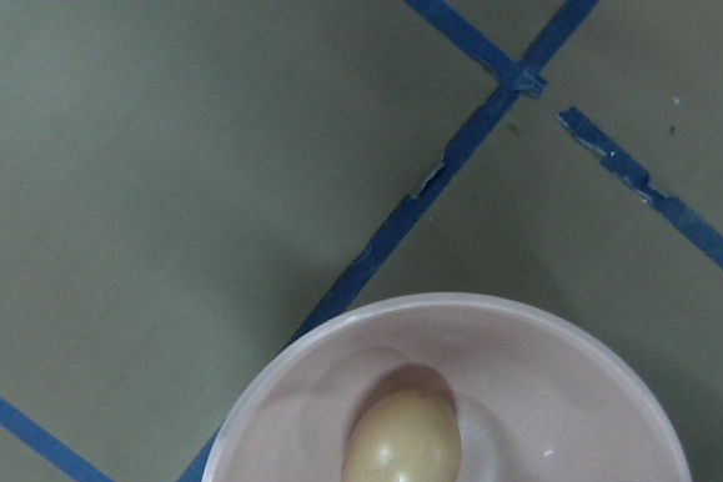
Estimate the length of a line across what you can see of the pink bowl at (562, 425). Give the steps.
Actual size ~ 13.9 cm
Edge pixels: (214, 446), (679, 446)
Size in pixels = 679 - 214 = 465 px
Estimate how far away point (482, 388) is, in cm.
22.6
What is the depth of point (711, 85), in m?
0.227
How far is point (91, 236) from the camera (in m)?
0.230
